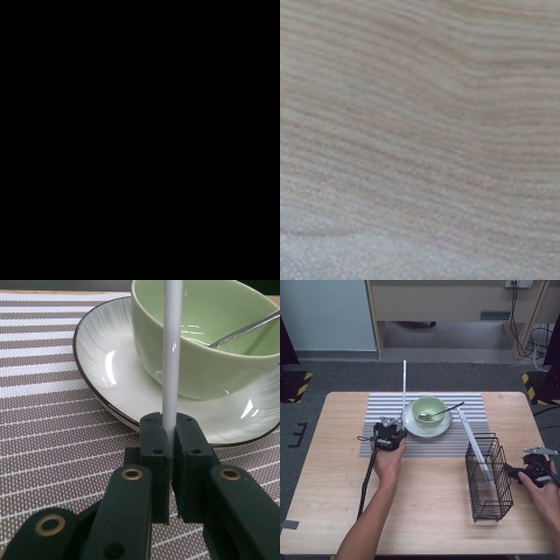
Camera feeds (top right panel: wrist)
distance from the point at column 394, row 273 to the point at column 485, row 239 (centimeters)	1.9
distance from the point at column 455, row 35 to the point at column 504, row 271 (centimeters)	5.9
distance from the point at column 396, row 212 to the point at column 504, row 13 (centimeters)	6.0
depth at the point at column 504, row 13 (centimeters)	13.6
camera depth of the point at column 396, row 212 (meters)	0.107
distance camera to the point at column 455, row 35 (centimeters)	13.2
